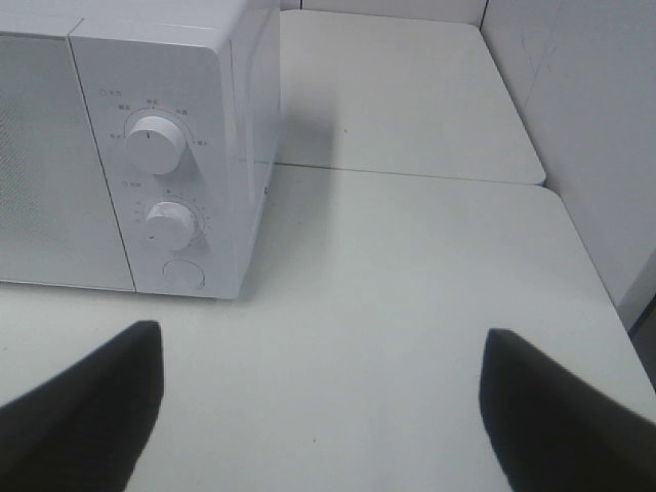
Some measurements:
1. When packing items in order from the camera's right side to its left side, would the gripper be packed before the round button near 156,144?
yes
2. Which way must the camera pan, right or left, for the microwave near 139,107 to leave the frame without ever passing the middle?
right
